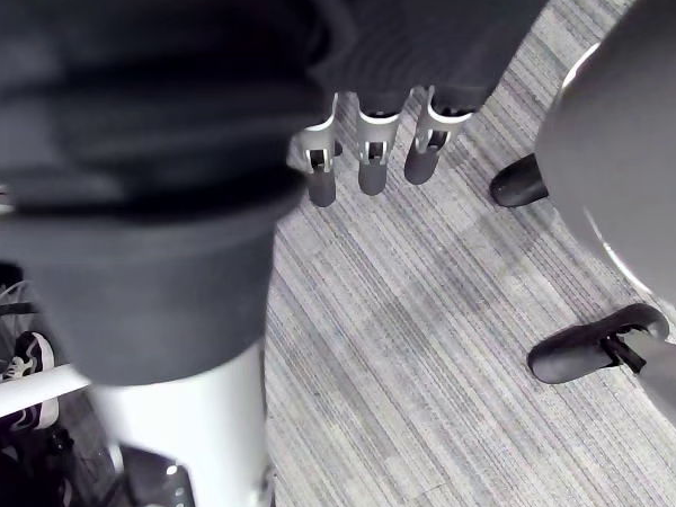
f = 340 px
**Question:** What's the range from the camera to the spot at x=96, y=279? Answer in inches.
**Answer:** 1.9 in

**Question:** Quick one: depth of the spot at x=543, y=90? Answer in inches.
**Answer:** 23.1 in

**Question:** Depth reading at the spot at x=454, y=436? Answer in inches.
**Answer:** 24.8 in

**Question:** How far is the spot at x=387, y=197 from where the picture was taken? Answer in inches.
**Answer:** 26.6 in

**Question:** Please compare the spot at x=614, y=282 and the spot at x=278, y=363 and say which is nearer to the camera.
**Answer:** the spot at x=614, y=282

